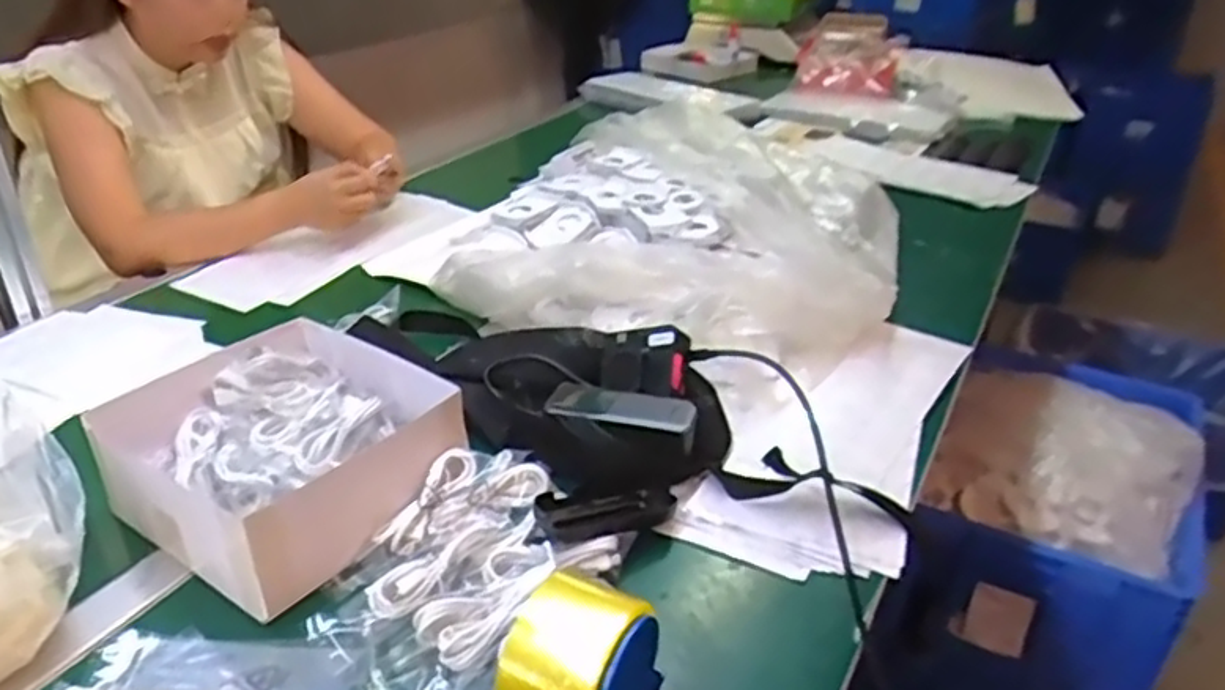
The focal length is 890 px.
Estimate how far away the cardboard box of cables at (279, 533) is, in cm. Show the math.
Edge pixels: (360, 340), (161, 549)
Real size ~ 23.1 cm
Size in pixels = sqrt((360 - 161)**2 + (549 - 340)**2) = 289 px
Depth = focal length * real size / size in pixels = 890 * 23.1 / 289 = 71.1 cm
